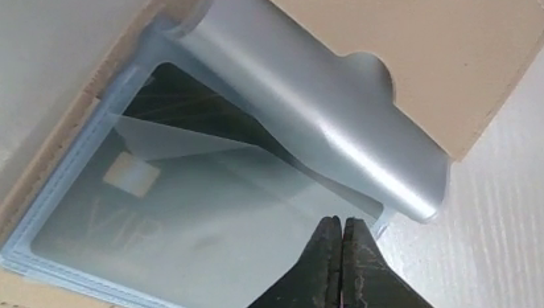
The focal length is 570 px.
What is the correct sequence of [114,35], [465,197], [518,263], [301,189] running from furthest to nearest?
1. [518,263]
2. [465,197]
3. [301,189]
4. [114,35]

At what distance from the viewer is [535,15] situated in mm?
179

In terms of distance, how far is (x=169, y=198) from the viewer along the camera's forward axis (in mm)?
150

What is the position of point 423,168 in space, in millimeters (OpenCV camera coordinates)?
(44, 4, 162)

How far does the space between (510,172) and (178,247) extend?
0.130 meters

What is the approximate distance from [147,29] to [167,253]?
59mm

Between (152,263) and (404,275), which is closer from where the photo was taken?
(152,263)

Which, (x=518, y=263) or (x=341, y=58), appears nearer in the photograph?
(x=341, y=58)

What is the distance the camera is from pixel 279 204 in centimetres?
16.2

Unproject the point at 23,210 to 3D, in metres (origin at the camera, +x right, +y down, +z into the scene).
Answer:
(-0.060, 0.014, 0.146)

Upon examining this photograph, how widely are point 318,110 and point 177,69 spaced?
0.035 metres

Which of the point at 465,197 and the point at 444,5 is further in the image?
the point at 465,197

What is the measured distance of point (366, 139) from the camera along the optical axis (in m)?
0.150

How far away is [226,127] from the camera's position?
145mm

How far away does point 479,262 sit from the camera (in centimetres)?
22.9

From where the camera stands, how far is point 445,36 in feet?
0.551

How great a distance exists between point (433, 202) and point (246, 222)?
56mm

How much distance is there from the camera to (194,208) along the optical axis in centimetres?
15.3

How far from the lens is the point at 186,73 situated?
13.5cm

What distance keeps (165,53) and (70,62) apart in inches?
0.87

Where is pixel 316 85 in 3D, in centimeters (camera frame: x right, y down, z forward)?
(1.1, -1.7, 14.1)

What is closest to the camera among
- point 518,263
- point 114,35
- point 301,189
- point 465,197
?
point 114,35

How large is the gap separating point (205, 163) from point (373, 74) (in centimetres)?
5.1
